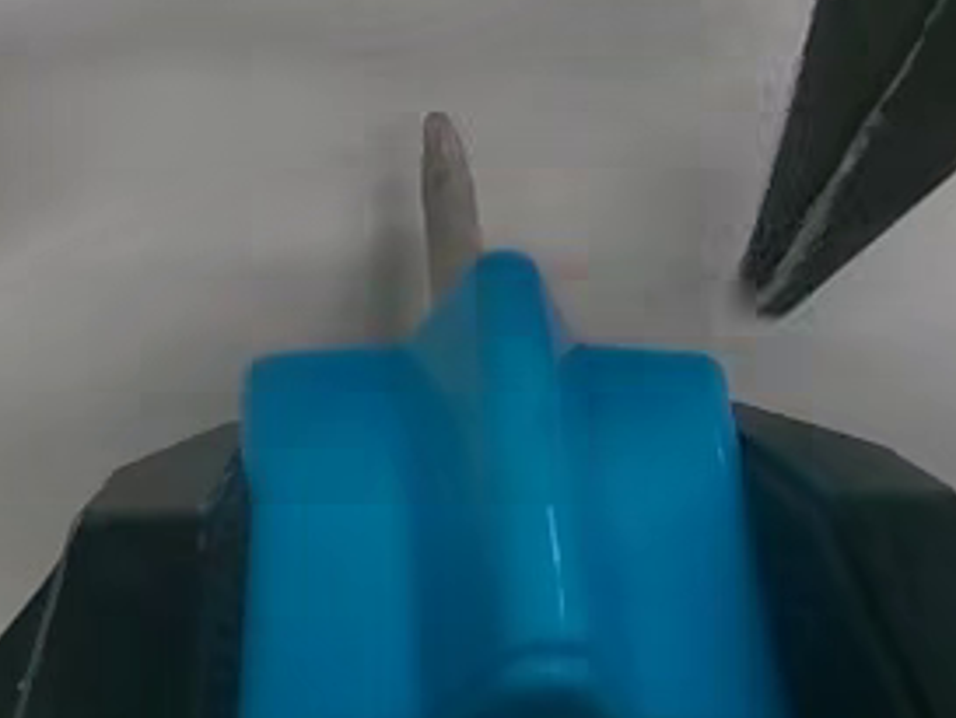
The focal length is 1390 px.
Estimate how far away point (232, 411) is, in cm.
11.5
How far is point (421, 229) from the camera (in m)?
0.128
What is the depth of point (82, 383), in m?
0.116
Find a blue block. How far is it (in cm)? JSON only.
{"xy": [499, 555], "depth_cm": 7.2}
